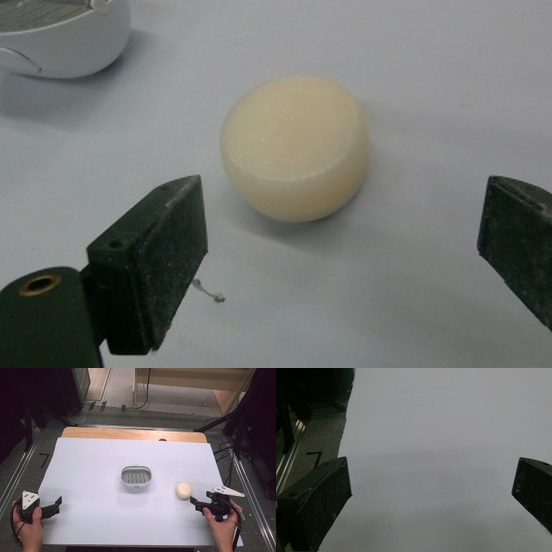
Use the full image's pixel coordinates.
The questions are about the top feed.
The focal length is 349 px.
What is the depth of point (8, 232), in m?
0.19
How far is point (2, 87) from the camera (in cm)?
25.9
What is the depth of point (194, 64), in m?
0.23
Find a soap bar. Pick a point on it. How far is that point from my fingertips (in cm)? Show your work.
Where the fingertips would meet: pixel (342, 195), depth ~ 11.2 cm
Soap bar: pixel (295, 147), depth ~ 14.1 cm
Forward = object depth - fingertip depth = 14.1 - 11.2 = 2.9 cm
Right of the fingertips ~ -1.7 cm
Down from the fingertips ~ -1.8 cm
Distance = sqrt(forward**2 + right**2 + down**2) = sqrt(2.9**2 + (-1.7)**2 + (-1.8)**2) = 3.8 cm
